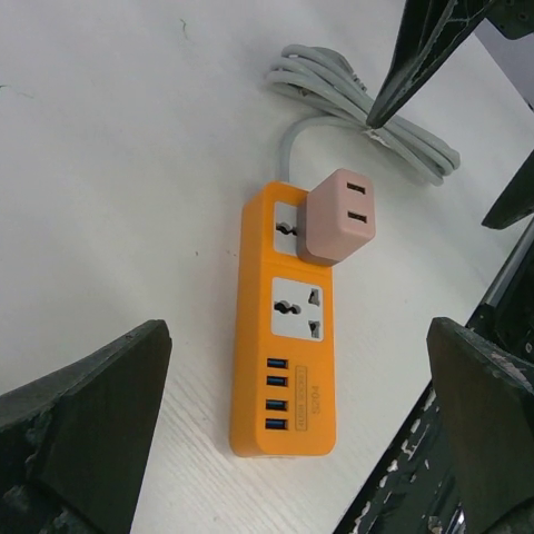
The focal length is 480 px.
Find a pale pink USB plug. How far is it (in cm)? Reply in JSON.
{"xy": [337, 210], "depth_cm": 25.3}
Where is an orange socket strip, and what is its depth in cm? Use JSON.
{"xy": [282, 384], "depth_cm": 25.2}
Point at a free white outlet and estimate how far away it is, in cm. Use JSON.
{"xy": [295, 295], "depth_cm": 27.5}
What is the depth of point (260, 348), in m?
0.253
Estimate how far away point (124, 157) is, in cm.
28.2
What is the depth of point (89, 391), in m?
0.092
